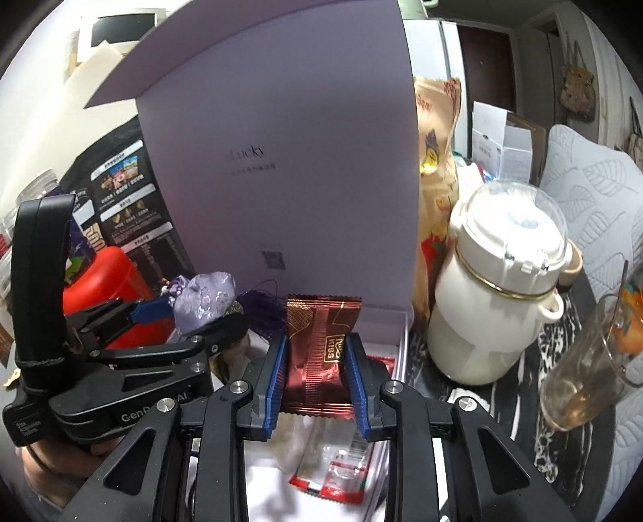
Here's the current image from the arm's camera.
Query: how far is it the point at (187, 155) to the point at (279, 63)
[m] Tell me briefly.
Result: The distance of the point at (187, 155) from the point at (279, 63) is about 0.103 m.
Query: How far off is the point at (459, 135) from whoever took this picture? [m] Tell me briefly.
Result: The point at (459, 135) sits 0.579 m from the camera.
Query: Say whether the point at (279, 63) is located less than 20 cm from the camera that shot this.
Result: yep
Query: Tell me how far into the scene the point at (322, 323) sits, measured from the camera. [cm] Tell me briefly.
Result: The estimated depth of the point at (322, 323) from the camera is 12.3 cm.
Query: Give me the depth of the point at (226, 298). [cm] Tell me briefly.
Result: From where the picture was taken, the point at (226, 298) is about 14.7 cm away.
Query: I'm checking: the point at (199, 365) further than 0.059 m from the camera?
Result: yep
